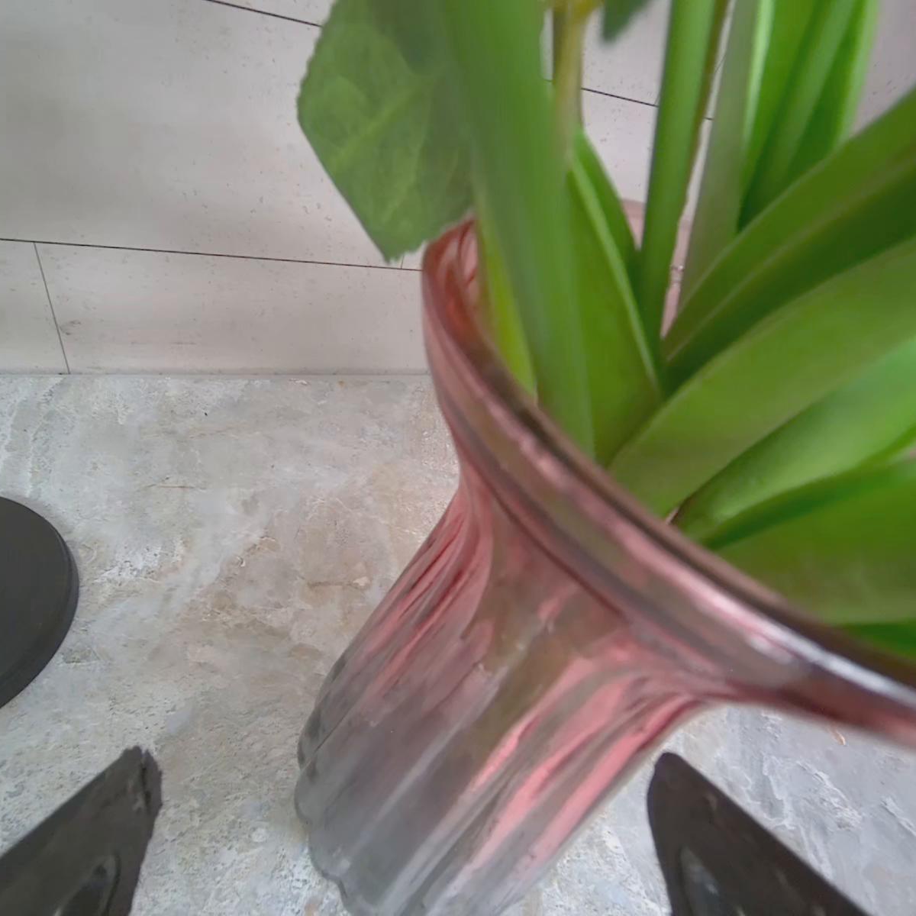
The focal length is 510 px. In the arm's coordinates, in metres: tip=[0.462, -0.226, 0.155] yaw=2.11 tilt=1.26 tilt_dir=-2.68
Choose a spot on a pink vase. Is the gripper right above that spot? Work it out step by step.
Pink vase: at (449, 752)
Where the gripper would land: (330, 883)
Offset right in the picture ≈ 0.016 m
Offset up in the picture ≈ 0.011 m
Picture right, in the arm's axes = (cos(yaw), sin(yaw)) = (cos(2.11), sin(2.11)) = (-0.513, 0.858)
Picture up, in the arm's axes = (-sin(yaw), cos(yaw)) = (-0.858, -0.513)
Move = offset right * picture right + offset up * picture up = 0.016 * (-0.513, 0.858) + 0.011 * (-0.858, -0.513) = (-0.018, 0.008) m
Target = tip + move = (0.462, -0.226) + (-0.018, 0.008) = (0.444, -0.218) m
Length of the move = sqrt((-0.018)^2 + 0.008^2) = 0.01970 m
Lined up (within 0.02 m)? 0.01970 < 0.02, so yes
